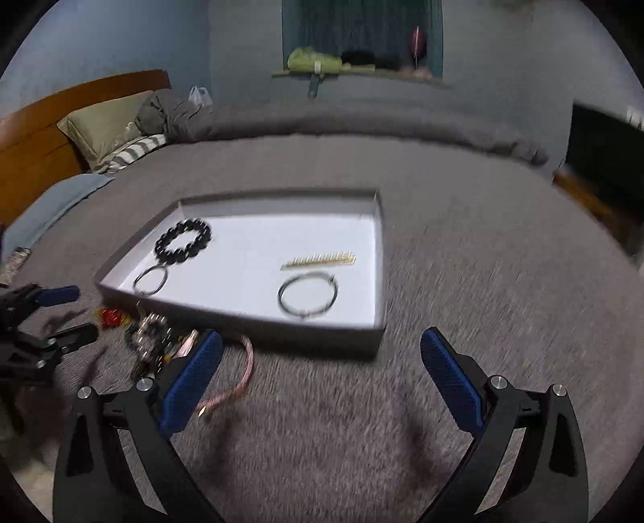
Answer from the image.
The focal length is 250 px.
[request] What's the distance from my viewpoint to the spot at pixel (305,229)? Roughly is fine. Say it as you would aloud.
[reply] twenty-eight centimetres
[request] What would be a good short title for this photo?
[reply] Sorting jewellery on a grey bed
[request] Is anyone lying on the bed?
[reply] No, nobody is on it.
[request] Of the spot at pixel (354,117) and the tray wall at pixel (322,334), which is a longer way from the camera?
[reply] the spot at pixel (354,117)
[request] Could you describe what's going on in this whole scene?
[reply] A shallow grey box with a white inside sits on a bed with a grey cover, holding a few pieces of jewellery, with more jewellery in a pile beside it. Black gripper jaws with blue pads reach in from the bottom, and another gripper shows at the left. Pillows, a wooden headboard and a dark screen are in the room behind.
